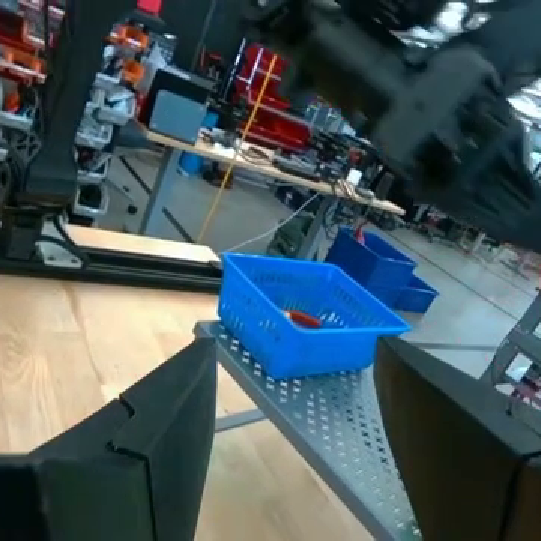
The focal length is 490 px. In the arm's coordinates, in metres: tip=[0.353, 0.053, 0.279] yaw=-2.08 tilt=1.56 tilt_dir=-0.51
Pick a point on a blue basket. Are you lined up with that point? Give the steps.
Blue basket: pixel (293, 352)
Where the gripper would land if lowered vertically: below the image
Offset right in the image ≈ 0.065 m
Offset up in the image ≈ 0.228 m
Image right, in the arm's axes = (cos(yaw), sin(yaw)) = (cos(-2.08), sin(-2.08)) = (-0.487, -0.873)
Image up, in the arm's axes = (-sin(yaw), cos(yaw)) = (0.873, -0.487)
Move = offset right · image right + offset up · image up = 0.065 · (-0.487, -0.873) + 0.228 · (0.873, -0.487) = (0.167, -0.168) m
Target = tip + move = (0.353, 0.053) + (0.167, -0.168) = (0.520, -0.115) m
Distance to move = √(0.167² + (-0.168)²) = 0.237 m
Lined up (within 0.02 m)? 0.237 ≥ 0.02, so no
